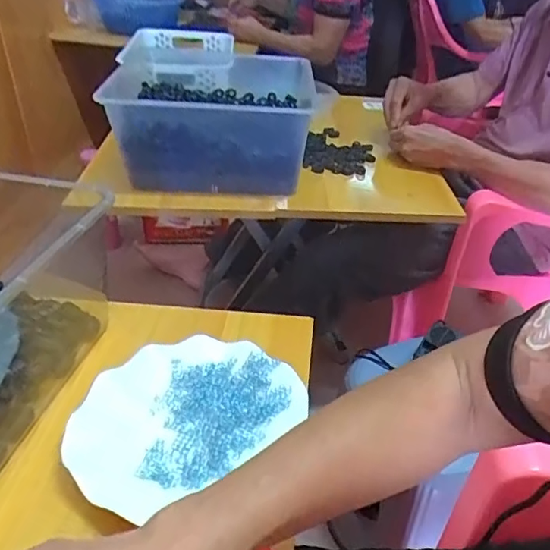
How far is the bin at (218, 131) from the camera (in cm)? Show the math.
Edges: (92, 97), (314, 104)
True size ≈ 36.4 cm
Size in the image = √((314 − 92)² + (104 − 97)²) = 222 px
Focal length ≈ 520 px
Depth = focal length × true size ÷ size in the image = 520 × 36.4 ÷ 222 = 85.3 cm
